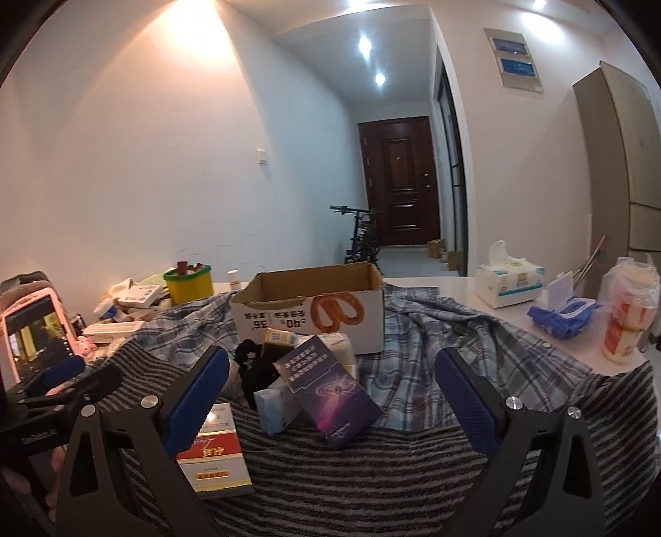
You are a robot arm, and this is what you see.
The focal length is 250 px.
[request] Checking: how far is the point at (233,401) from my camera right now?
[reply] 24.5 centimeters.
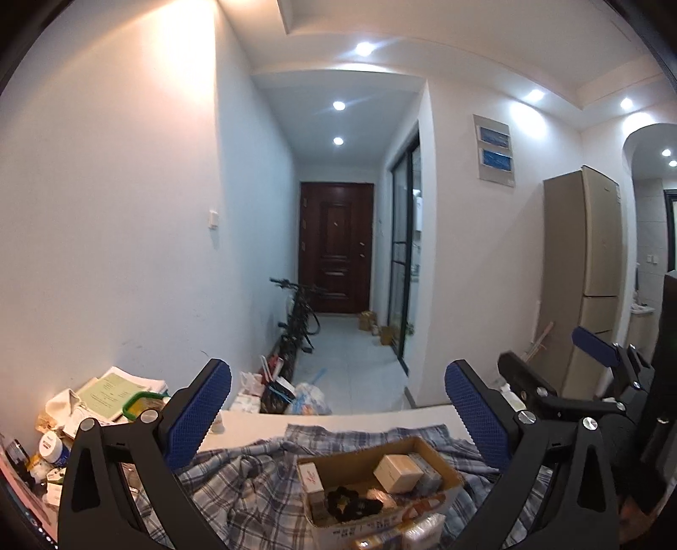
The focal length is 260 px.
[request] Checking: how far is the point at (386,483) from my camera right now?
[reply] 30.3 centimeters.
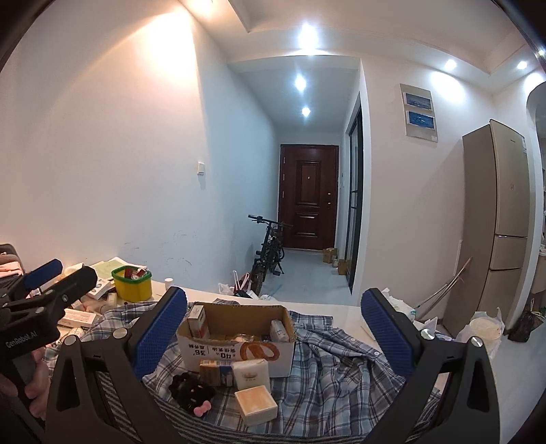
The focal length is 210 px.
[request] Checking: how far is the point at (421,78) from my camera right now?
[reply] 115.7 centimeters.
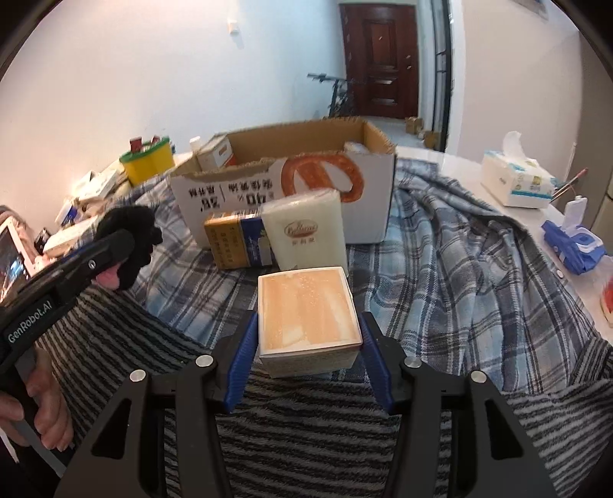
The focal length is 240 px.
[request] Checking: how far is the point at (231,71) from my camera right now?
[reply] 95.5 centimeters.
